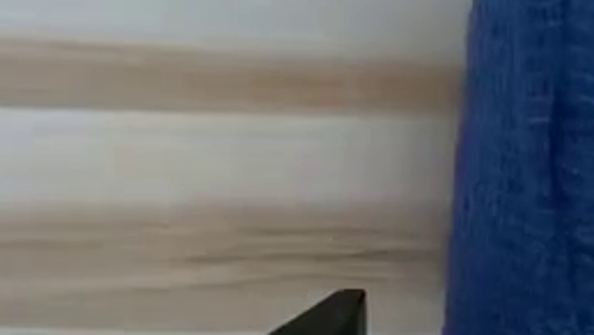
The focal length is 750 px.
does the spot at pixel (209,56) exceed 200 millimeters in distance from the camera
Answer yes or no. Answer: No
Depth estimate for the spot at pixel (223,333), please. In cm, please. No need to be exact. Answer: 15
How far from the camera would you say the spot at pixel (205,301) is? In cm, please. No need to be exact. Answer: 14
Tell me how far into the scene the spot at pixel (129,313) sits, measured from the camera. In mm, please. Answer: 148
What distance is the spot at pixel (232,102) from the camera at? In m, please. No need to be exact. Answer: 0.13
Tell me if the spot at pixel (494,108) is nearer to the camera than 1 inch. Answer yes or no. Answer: No
